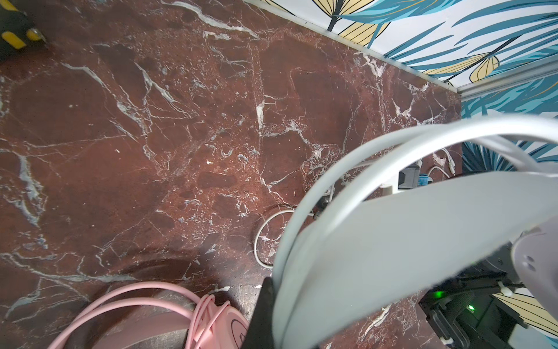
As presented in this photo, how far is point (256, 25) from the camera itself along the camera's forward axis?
30.7cm

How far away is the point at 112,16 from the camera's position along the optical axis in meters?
0.229

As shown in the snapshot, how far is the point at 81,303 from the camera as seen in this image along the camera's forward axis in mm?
211

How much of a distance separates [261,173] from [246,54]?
6.74 inches

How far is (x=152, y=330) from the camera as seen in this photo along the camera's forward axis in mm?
195

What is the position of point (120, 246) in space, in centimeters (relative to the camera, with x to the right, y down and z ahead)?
(-18.4, 7.8, 22.7)

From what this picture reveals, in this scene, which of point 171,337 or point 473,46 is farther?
point 473,46

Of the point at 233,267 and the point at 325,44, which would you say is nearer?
the point at 233,267

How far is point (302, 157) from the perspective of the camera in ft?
1.111

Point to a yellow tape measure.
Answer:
(15, 33)

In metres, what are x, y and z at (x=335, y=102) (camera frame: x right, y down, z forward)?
(0.109, -0.128, 0.374)

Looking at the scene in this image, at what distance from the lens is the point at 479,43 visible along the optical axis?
43.4 centimetres

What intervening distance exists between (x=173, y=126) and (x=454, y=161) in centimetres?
71.9

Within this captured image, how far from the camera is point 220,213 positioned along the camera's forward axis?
0.907 ft

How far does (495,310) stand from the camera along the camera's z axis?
251 mm

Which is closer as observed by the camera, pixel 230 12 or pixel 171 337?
pixel 171 337

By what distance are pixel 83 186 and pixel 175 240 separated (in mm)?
111

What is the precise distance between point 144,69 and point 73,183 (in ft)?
0.477
